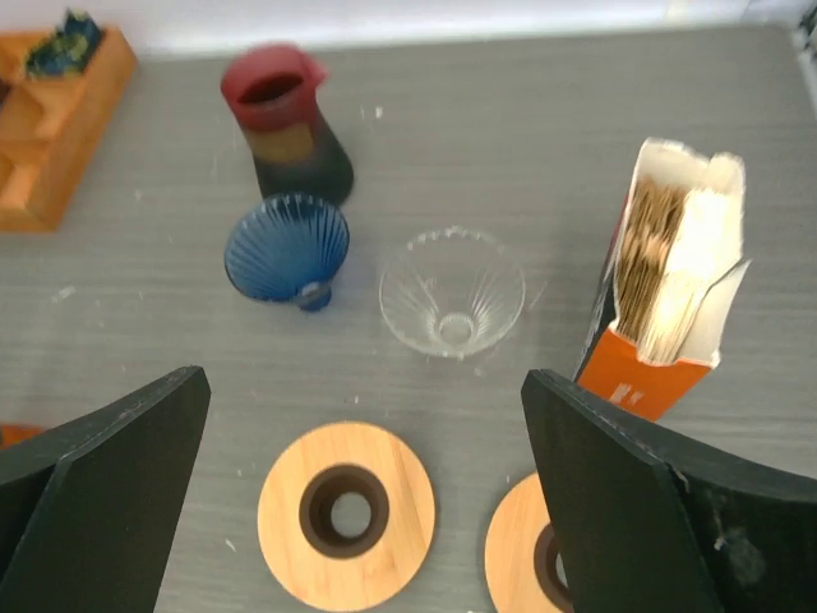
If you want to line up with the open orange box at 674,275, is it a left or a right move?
Right, that's it.

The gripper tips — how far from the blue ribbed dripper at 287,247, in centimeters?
approx 30.9cm

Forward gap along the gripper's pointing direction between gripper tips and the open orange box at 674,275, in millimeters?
I'd say 129mm.

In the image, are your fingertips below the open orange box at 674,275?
Yes.

